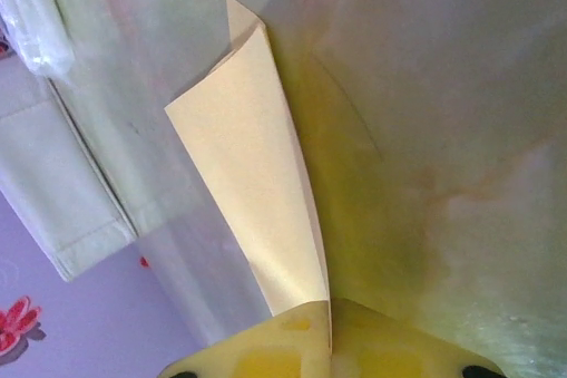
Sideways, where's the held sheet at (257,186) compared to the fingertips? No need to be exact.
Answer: left by 0.02 metres
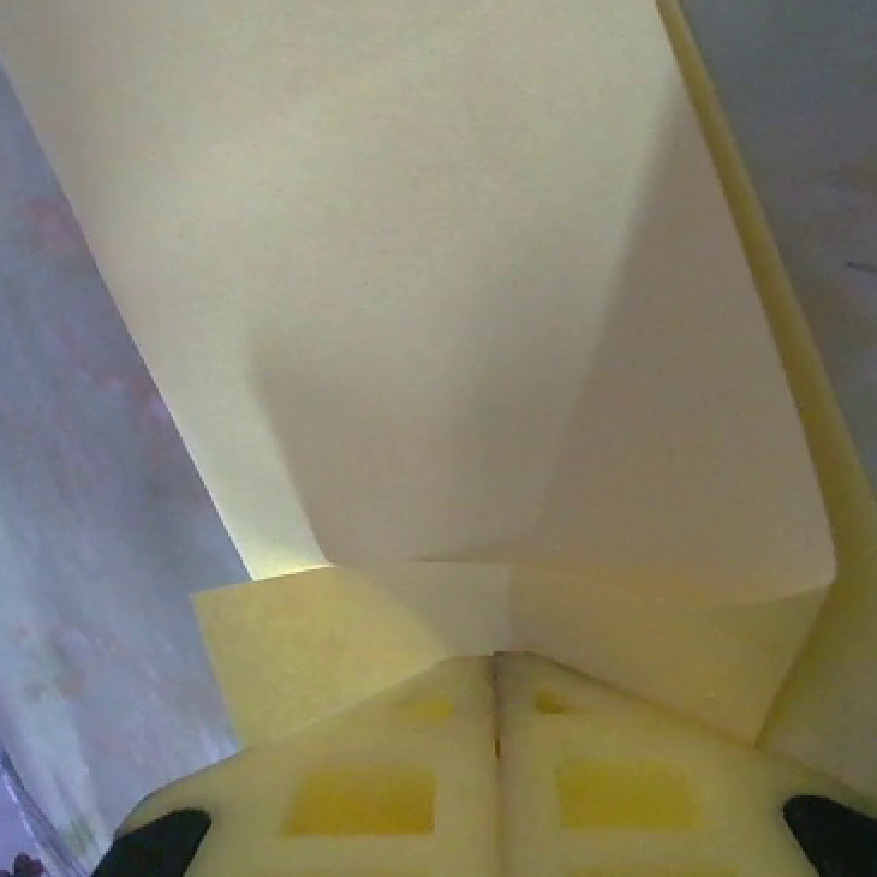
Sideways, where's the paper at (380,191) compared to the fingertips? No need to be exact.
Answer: left by 0.01 metres
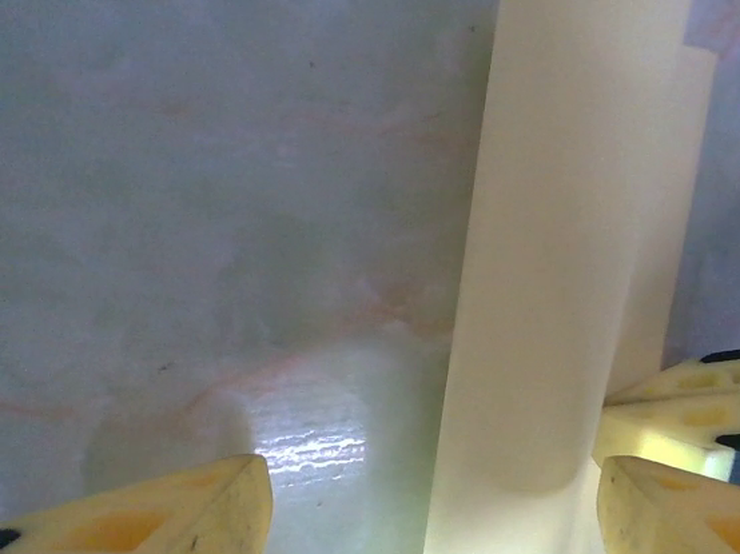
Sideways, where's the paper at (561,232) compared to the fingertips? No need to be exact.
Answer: right by 0.03 metres
